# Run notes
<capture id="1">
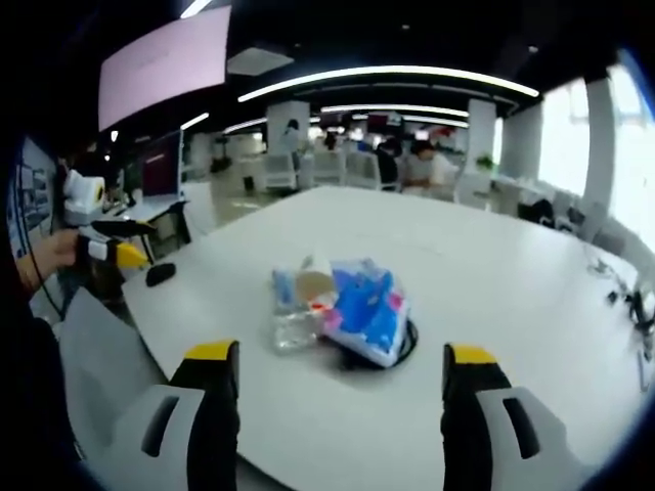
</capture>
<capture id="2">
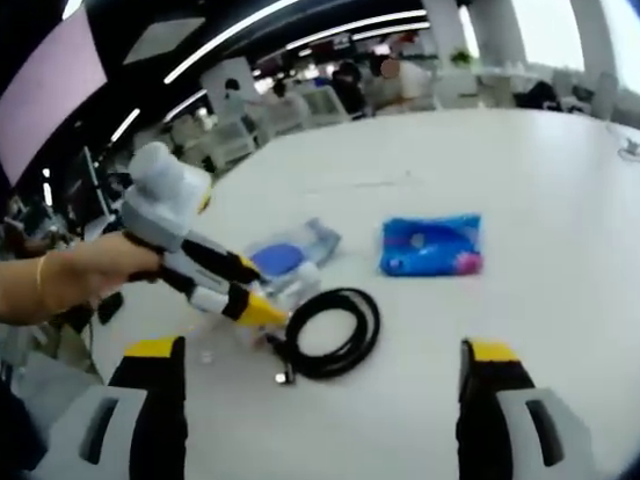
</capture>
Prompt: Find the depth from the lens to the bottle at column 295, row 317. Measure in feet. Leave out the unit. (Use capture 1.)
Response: 1.1

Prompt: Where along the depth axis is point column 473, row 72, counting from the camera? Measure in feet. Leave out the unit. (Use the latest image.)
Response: 7.0

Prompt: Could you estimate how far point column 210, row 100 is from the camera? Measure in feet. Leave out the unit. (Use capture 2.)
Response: 15.7

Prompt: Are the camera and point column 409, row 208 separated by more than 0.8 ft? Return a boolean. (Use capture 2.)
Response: true

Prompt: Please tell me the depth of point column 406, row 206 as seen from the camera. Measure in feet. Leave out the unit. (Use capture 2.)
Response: 1.3

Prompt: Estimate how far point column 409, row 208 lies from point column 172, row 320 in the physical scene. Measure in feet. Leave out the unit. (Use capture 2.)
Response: 1.4

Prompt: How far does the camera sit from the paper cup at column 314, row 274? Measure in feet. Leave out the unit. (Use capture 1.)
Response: 1.1

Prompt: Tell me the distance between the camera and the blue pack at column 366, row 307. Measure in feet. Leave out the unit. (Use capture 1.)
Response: 1.0

